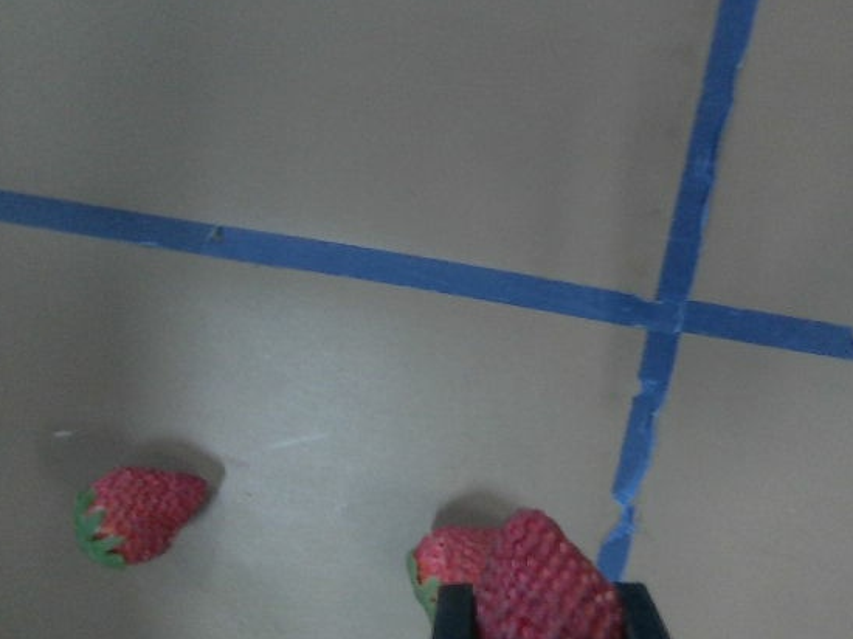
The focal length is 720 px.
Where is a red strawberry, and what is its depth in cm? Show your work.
Position in the image: (132, 514)
Opposite edges: (141, 469), (141, 560)
Apparent size = 560 - 469 = 91 px
True size: about 2.8 cm
Depth = focal length * true size / apparent size = 720 * 2.8 / 91 = 22.2 cm
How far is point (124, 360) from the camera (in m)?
0.23
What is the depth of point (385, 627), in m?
0.25
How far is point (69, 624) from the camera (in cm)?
26.2
